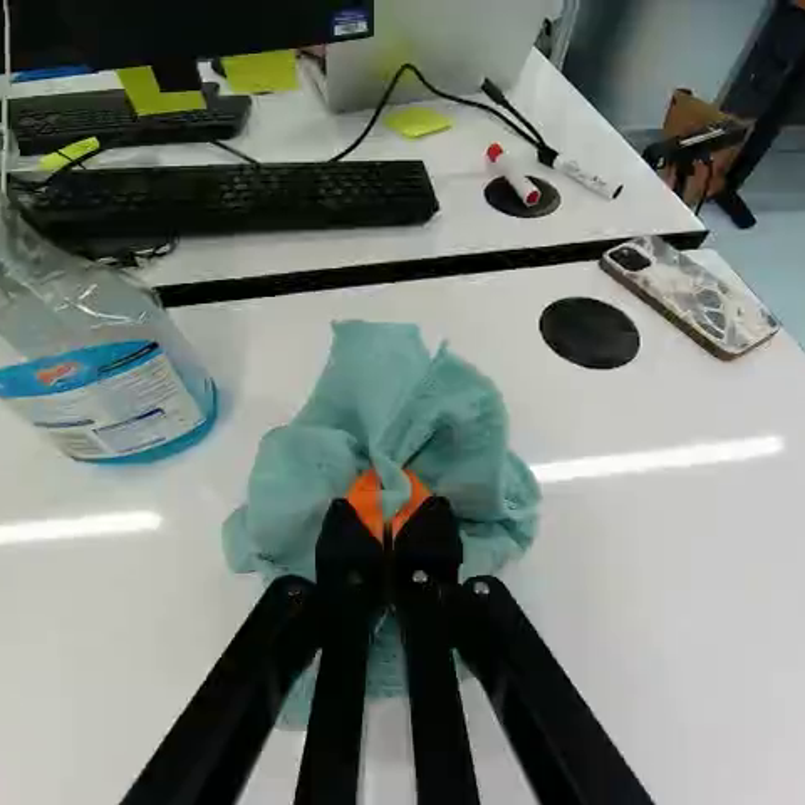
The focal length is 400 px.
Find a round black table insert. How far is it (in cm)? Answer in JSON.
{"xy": [589, 332], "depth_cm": 37.3}
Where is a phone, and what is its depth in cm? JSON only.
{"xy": [688, 299], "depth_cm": 38.3}
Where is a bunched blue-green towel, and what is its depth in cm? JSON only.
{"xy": [376, 401], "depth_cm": 15.7}
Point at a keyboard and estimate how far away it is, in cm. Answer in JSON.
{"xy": [235, 200], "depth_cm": 42.9}
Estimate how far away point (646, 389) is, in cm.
34.0
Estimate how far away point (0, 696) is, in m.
0.226
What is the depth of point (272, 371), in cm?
35.3
